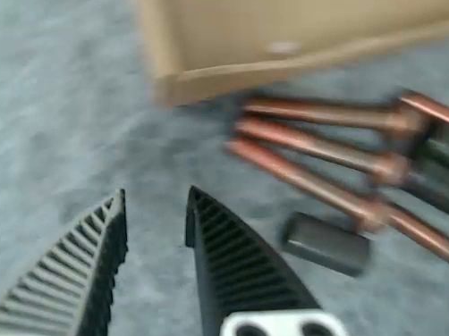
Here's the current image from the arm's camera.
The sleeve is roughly 1.7 cm across.
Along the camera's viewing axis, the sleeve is 16.4 cm out.
